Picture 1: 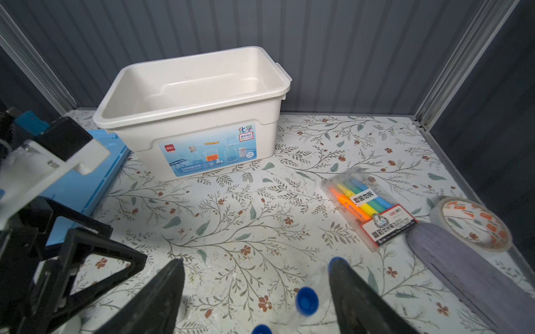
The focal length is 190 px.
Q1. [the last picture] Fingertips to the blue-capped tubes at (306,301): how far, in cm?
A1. Around 6.5 cm.

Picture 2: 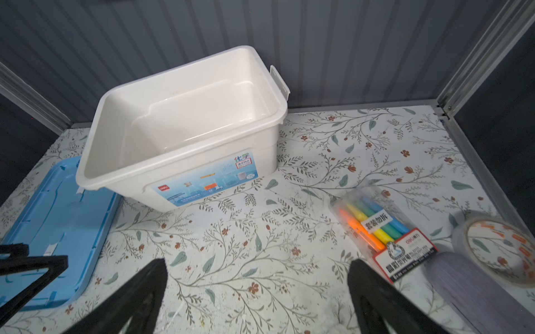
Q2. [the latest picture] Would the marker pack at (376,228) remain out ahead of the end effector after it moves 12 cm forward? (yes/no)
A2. Yes.

